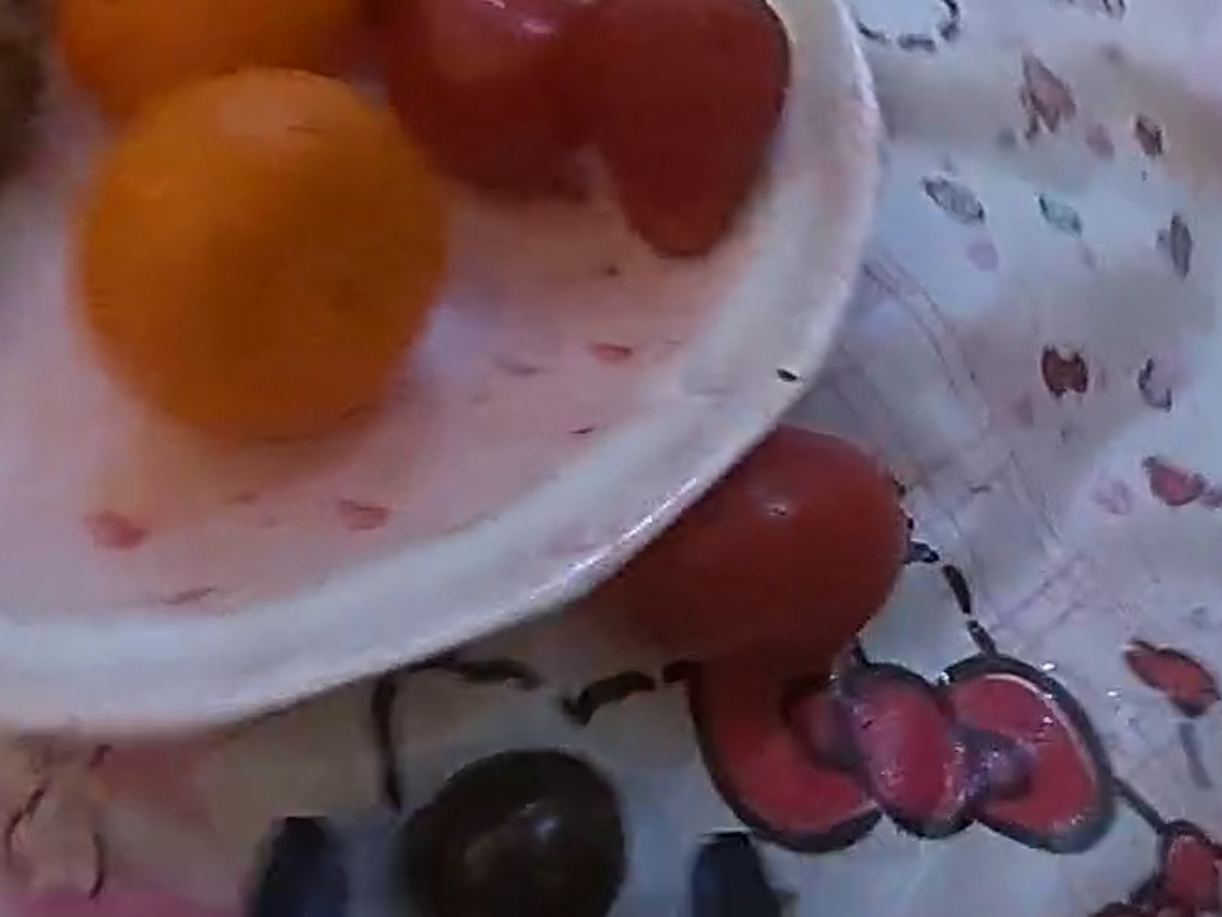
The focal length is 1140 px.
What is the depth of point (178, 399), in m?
0.122
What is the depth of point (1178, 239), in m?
0.155
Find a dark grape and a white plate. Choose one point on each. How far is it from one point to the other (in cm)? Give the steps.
Dark grape: at (515, 860), depth ≈ 11.8 cm
White plate: at (62, 606), depth ≈ 11.7 cm
Gap in the image plane ≈ 5.6 cm
Depth gap = 11.8 - 11.7 = 0.1 cm
Total distance = sqrt(gap in the image plane^2 + depth gap^2) = sqrt(5.6^2 + 0.1^2) = 5.6 cm
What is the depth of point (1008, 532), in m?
0.142
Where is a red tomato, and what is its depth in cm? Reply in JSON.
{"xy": [765, 545], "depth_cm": 12.3}
